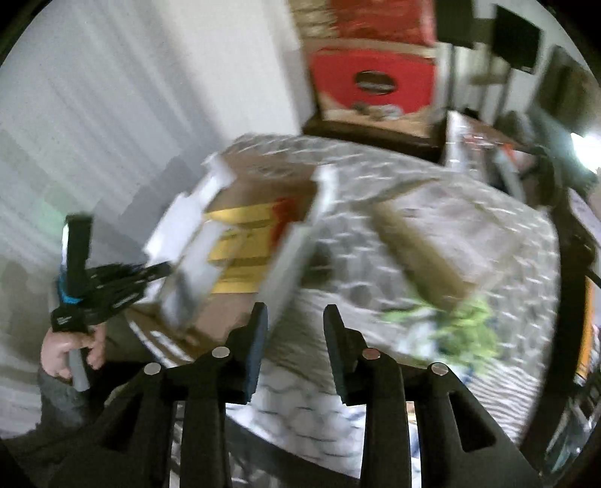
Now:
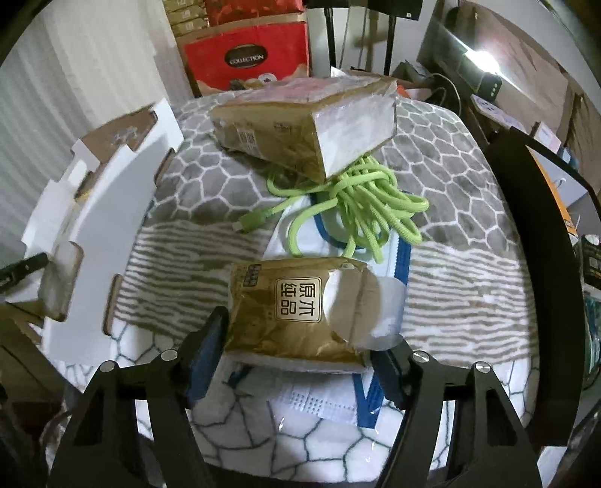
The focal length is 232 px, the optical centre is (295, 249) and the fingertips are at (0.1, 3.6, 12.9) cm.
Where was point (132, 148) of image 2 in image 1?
[302, 224]
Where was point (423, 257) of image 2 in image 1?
[482, 367]
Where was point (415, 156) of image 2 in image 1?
[509, 280]
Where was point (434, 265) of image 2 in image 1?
[485, 374]
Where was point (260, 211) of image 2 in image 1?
[400, 309]
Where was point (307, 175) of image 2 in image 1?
[442, 303]
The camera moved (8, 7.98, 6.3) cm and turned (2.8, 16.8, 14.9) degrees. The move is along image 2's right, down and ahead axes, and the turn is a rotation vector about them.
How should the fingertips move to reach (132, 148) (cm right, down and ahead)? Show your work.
In image 1: (302, 224)
Lens distortion: too large to triangulate
Depth by eye: about 14.8 cm
Right of the camera: about -14.0 cm
Down from the camera: about -8.6 cm
Offset = (right, down, depth) - fingertips = (-14.0, -8.6, 14.8) - (0.1, 3.6, 12.9) = (-14.1, -12.2, 1.9) cm
Between the fingers? no
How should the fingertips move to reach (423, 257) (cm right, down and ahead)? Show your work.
In image 1: (482, 367)
Lens distortion: too large to triangulate
Depth by eye: about 14.7 cm
Right of the camera: about 9.1 cm
Down from the camera: about 0.6 cm
Offset = (right, down, depth) - fingertips = (9.1, 0.6, 14.7) - (0.1, 3.6, 12.9) = (9.0, -3.0, 1.8) cm
Between the fingers? no
